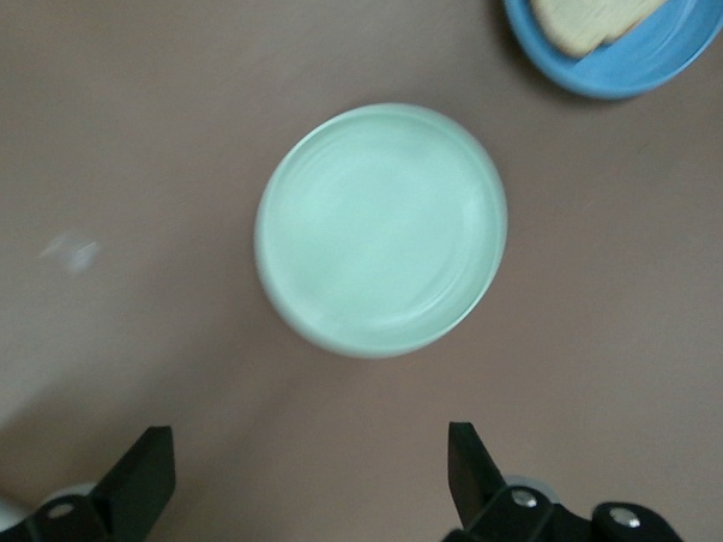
### I'm teleoperating. How do I nudge the gripper in its own frame to get to the bread slice?
1. left: 197 mm; up: 238 mm; forward: 213 mm
2. right: 197 mm; up: 238 mm; forward: 213 mm
3. left: 197 mm; down: 238 mm; forward: 213 mm
4. right: 197 mm; down: 238 mm; forward: 213 mm
2. right: 197 mm; up: 238 mm; forward: 213 mm

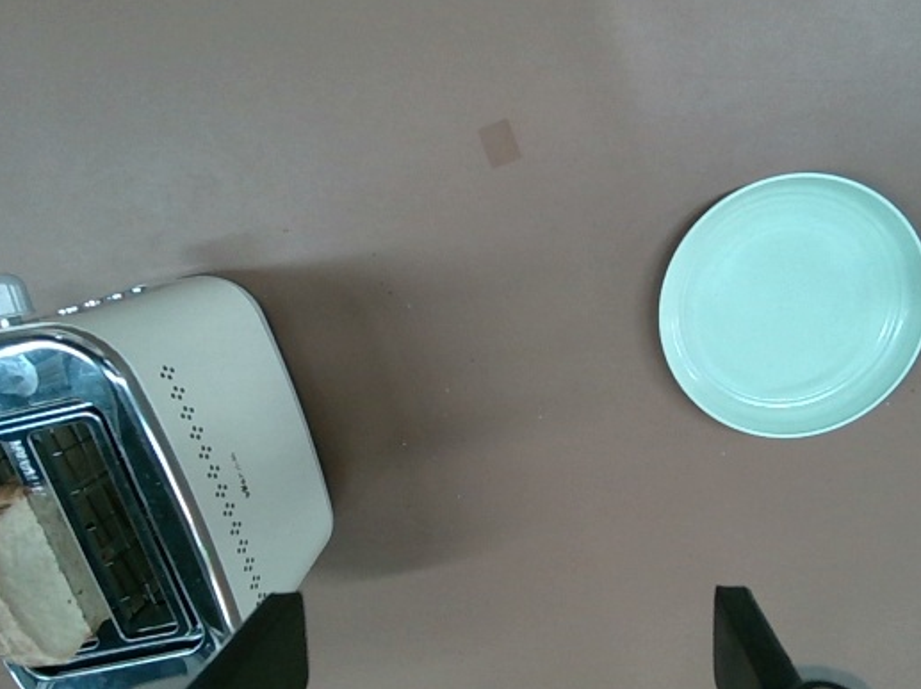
### I'm teleoperating. How do I nudge the gripper in its own frame to get to the bread slice at (43, 604)?
1. right: 276 mm; up: 101 mm; forward: 208 mm
2. left: 276 mm; up: 101 mm; forward: 208 mm
3. left: 276 mm; down: 101 mm; forward: 208 mm
4. right: 276 mm; down: 101 mm; forward: 208 mm
3. left: 276 mm; down: 101 mm; forward: 208 mm

